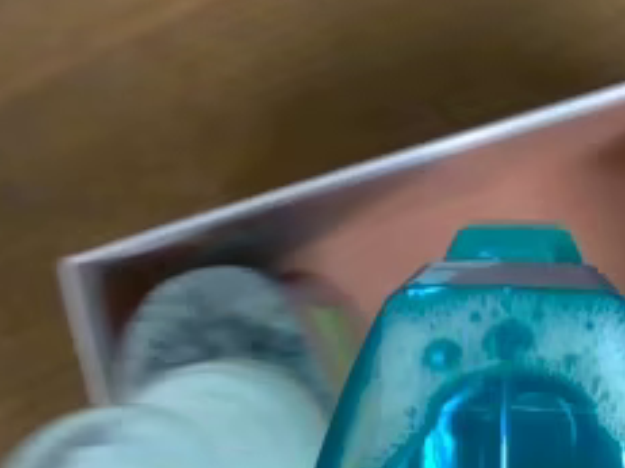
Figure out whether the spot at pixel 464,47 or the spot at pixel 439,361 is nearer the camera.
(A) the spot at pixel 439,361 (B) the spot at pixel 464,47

(A)

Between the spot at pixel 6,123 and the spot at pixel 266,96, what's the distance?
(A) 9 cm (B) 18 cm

(A)

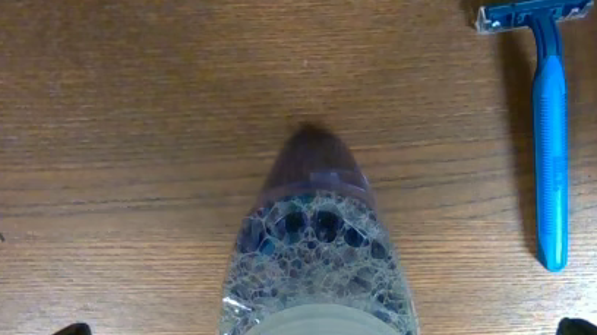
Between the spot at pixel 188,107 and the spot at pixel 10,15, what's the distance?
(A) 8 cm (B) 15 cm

(A)

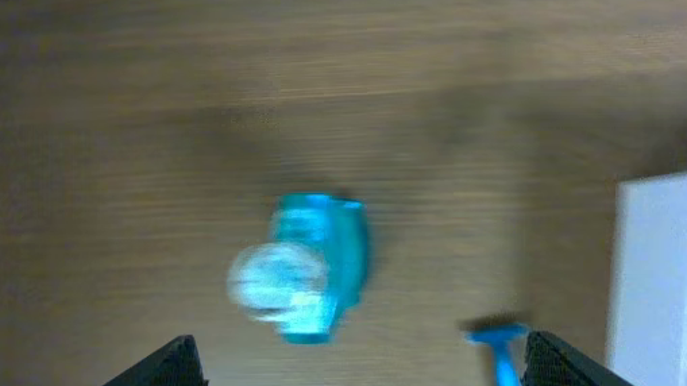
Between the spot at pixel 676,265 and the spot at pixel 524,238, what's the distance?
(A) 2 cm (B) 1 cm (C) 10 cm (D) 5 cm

(C)

